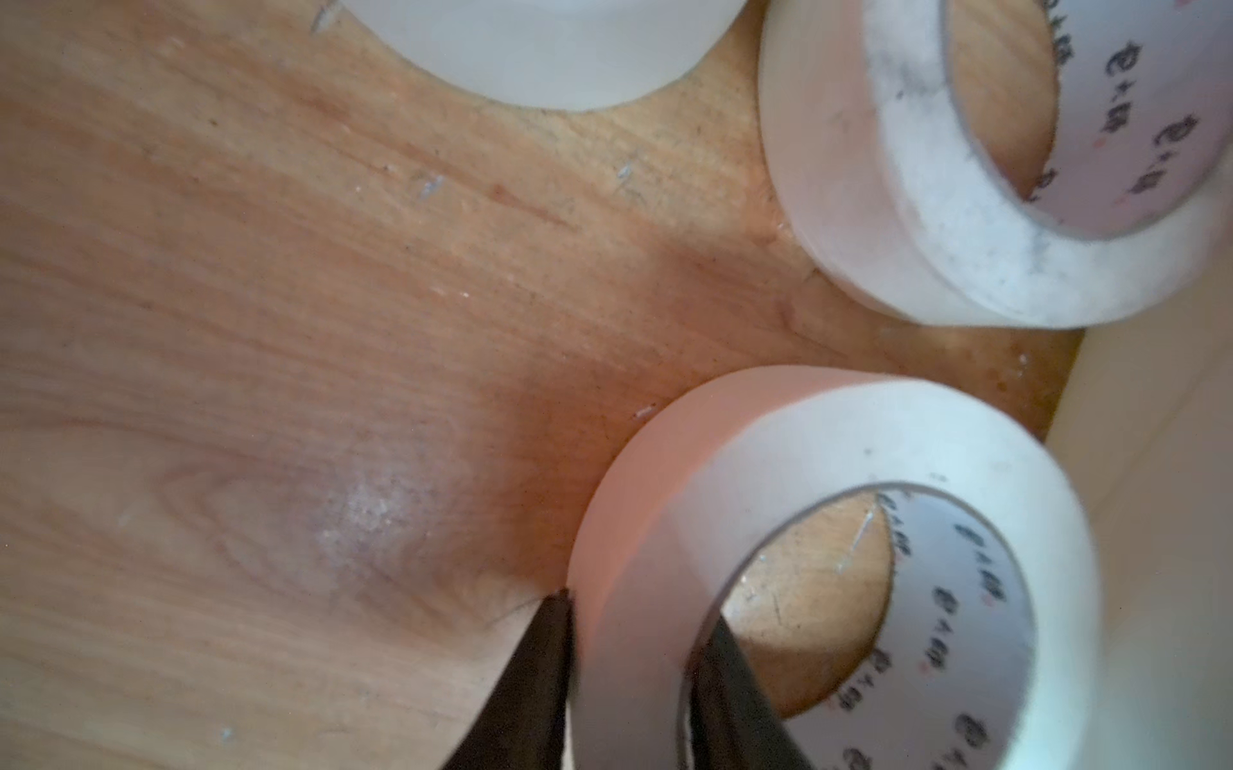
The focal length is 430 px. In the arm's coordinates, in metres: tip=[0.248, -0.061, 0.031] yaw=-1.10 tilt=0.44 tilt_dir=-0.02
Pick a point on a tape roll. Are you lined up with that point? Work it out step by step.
Tape roll: at (973, 680)
Going straight down, the gripper lands at: (622, 617)
Offset right in the image ≈ 0.083 m
Offset up in the image ≈ -0.018 m
Image right, in the arm's axes = (cos(yaw), sin(yaw)) = (cos(-1.10), sin(-1.10)) = (0.454, -0.891)
Image up, in the arm's axes = (-sin(yaw), cos(yaw)) = (0.891, 0.454)
Move = offset right · image right + offset up · image up = 0.083 · (0.454, -0.891) + (-0.018) · (0.891, 0.454) = (0.022, -0.082) m
New position = tip + move = (0.248, -0.061) + (0.022, -0.082) = (0.270, -0.143) m
Length of the move = √(0.022² + (-0.082)²) = 0.085 m
Lined up (within 0.02 m)? 0.085 ≥ 0.02, so no
